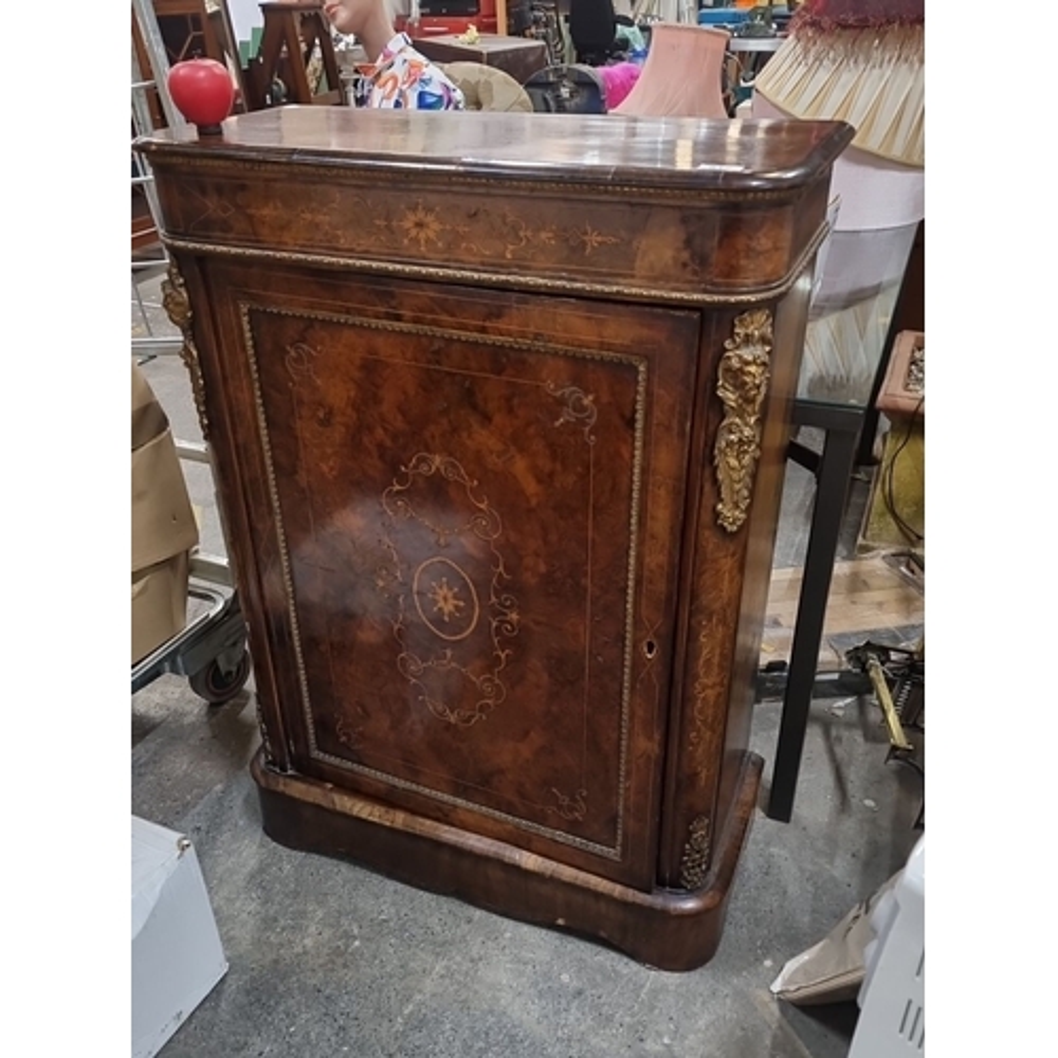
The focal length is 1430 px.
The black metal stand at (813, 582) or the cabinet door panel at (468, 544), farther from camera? the black metal stand
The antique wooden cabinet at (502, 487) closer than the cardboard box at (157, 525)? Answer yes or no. yes
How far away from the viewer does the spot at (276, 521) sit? 1.98 m
